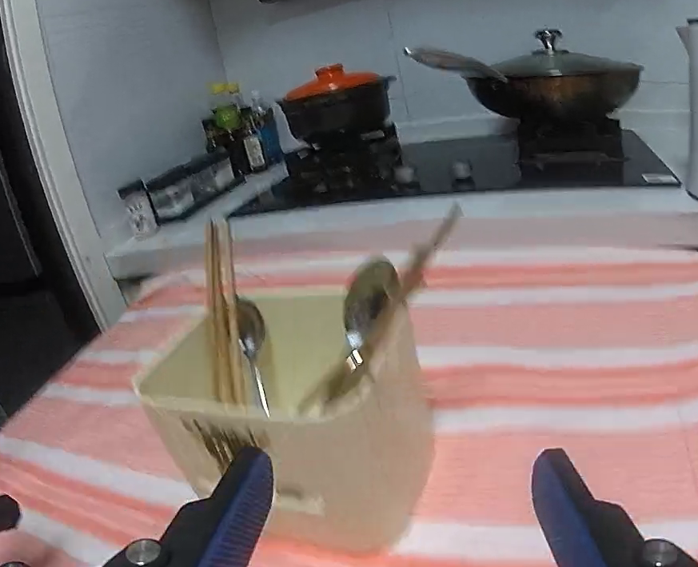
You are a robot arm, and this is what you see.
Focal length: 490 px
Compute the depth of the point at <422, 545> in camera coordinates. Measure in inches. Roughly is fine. approximately 11in
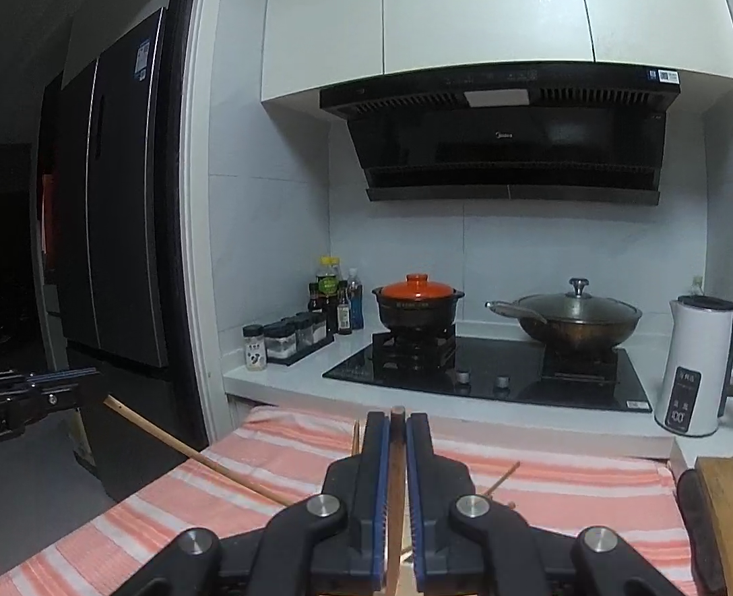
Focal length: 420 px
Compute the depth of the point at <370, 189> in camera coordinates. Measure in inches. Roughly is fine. approximately 50in
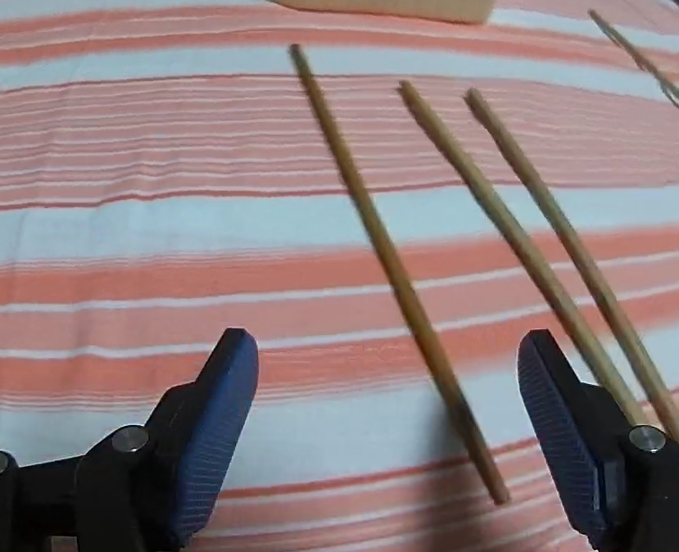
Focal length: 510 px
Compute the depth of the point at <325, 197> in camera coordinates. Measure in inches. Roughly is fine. approximately 8in
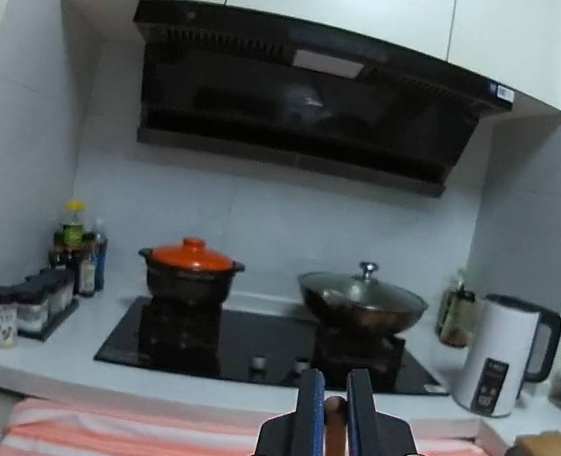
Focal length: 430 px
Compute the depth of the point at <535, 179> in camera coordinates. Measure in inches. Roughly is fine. approximately 40in
